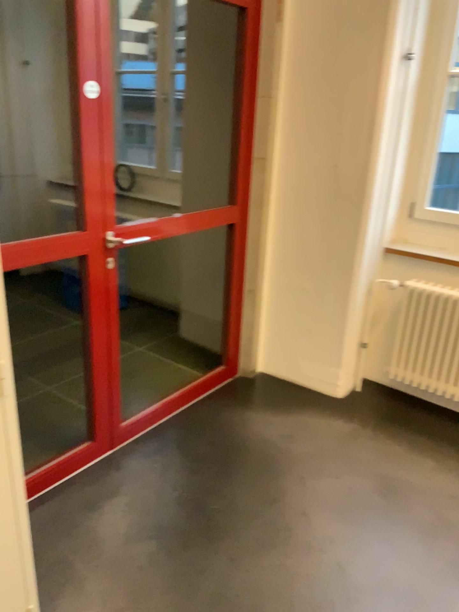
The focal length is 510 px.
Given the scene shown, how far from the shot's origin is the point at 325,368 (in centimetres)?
306

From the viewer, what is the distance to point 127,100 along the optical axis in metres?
3.92

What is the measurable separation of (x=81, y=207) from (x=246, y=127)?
1.11 meters

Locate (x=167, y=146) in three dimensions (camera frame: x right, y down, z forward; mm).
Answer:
(-457, -1146, 3826)

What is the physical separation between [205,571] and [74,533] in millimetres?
538

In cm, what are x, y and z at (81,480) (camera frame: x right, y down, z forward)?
(-65, 80, 227)

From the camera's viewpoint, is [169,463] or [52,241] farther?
[169,463]

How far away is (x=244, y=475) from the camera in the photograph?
2.36 metres

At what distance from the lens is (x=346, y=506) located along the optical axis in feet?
7.25

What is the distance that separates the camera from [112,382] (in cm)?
237

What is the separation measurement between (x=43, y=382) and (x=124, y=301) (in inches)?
50.5

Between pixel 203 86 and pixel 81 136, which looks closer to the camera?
pixel 81 136

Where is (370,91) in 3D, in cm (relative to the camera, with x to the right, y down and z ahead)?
(69, -101, 248)

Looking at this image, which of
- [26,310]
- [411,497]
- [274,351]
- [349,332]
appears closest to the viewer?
[411,497]

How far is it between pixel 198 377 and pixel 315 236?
3.62 feet

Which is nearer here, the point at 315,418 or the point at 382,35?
the point at 382,35

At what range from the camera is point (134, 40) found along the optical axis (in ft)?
12.4

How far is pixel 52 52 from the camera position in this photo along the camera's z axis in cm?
428

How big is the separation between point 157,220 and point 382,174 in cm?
127

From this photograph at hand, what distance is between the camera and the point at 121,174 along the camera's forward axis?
4.05m

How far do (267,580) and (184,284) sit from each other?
2.20m

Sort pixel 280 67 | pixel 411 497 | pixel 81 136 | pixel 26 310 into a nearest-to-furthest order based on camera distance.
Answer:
pixel 81 136 → pixel 411 497 → pixel 280 67 → pixel 26 310

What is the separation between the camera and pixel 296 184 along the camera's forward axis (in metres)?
2.84
